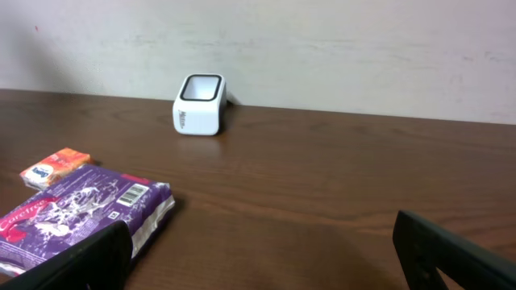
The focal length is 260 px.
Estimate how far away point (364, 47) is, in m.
0.512
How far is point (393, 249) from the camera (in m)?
0.280
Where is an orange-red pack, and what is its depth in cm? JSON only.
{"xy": [54, 167], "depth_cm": 36.5}
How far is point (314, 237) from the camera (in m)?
0.295
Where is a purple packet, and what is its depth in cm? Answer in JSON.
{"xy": [99, 196], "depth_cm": 26.6}
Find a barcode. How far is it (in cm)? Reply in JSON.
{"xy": [137, 190], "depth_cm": 28.1}
